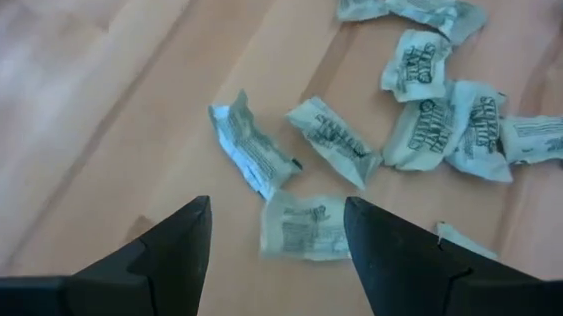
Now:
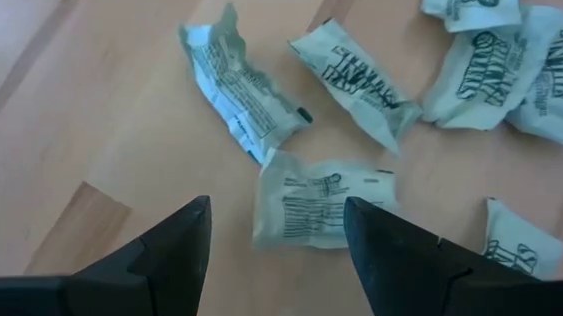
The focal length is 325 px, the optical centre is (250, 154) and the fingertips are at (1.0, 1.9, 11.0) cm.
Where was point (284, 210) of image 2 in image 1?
[284, 232]
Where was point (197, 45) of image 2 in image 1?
[220, 118]
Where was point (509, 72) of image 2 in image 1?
[445, 128]
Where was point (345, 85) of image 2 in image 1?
[325, 142]
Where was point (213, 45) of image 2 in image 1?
[231, 118]
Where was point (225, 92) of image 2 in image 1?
[240, 150]
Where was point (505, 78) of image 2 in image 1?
[442, 133]
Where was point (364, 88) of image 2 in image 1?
[339, 144]
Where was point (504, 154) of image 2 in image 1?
[448, 188]
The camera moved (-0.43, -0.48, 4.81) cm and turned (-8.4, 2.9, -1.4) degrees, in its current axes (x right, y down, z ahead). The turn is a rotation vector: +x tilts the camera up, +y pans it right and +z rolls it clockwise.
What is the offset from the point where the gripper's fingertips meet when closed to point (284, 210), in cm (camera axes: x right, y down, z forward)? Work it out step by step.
Same point in image 1: (284, 232)
Lens distortion: small
Corrected for the turn = (284, 232) rotated by (8.4, -2.9, 1.4) degrees = (266, 183)
Disparity in y = 183 − 210 = -27 px
Pixels from centre = 183 − 154 = 29 px
Depth = (focal length × move down − pixels from centre × move ahead) / disparity = (325 × (-0.48) − 29 × 4.81) / (-27) = (-156 − 139.49) / (-27) = -295.49 / (-27) = 10.9 cm
Right of the camera = (x − centre x) × depth / focal length = (284 − 250) × 10.9 / 325 = 1.1 cm
Down from the camera = (y − centre y) × depth / focal length = (210 − 154) × 10.9 / 325 = 1.9 cm
From the fingertips = (right, down, depth) − fingertips = (1.1, 1.9, 10.9) − (1.0, 1.9, 11.0) = (0.1, 0.0, -0.1) cm
Between the fingers? yes
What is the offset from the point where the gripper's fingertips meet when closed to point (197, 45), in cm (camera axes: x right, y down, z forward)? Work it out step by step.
Same point in image 1: (220, 118)
Lens distortion: small
Corrected for the turn = (220, 118) rotated by (8.4, -2.9, 1.4) degrees = (204, 67)
Disparity in y = 67 − 45 = 22 px
Pixels from centre = 67 − 154 = -87 px
Depth = (focal length × move down − pixels from centre × move ahead) / disparity = (325 × (-0.48) − (-87) × 4.81) / 22 = (-156 − (-418.47)) / 22 = 262.47 / 22 = 11.9 cm
Right of the camera = (x − centre x) × depth / focal length = (197 − 250) × 11.9 / 325 = -1.9 cm
Down from the camera = (y − centre y) × depth / focal length = (45 − 154) × 11.9 / 325 = -4.0 cm
From the fingertips = (right, down, depth) − fingertips = (-1.9, -4.0, 11.9) − (1.0, 1.9, 11.0) = (-2.9, -5.9, 0.9) cm
Between the fingers? no
